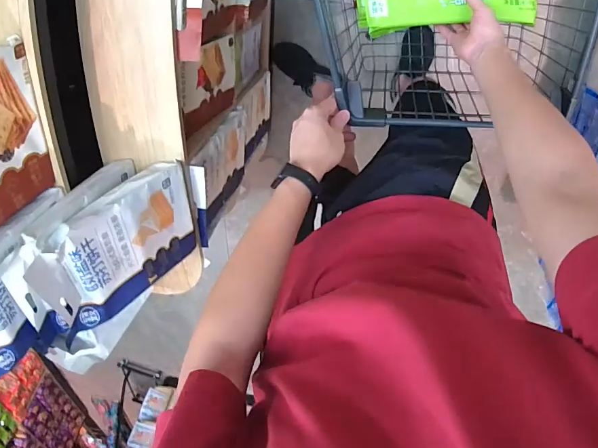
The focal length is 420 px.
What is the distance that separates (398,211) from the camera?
480mm

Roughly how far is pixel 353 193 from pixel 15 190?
0.552 meters

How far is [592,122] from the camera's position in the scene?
0.933m

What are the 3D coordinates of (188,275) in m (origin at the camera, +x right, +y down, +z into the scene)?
(-0.258, 0.117, 0.950)

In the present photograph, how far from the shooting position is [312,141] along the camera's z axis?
19.41 inches

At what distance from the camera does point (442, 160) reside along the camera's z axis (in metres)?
0.530

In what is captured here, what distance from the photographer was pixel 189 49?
64.2cm

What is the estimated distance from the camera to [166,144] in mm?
742

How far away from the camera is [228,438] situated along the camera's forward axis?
0.308 m

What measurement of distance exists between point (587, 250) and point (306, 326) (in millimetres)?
249

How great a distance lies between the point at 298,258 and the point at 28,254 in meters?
0.437

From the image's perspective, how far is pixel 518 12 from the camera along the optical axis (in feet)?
1.747

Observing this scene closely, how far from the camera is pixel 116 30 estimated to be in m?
0.622

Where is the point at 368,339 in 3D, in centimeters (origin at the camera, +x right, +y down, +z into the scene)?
(5.5, 9.3, 32.5)

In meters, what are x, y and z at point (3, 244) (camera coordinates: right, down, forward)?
(-0.475, 0.022, 0.547)
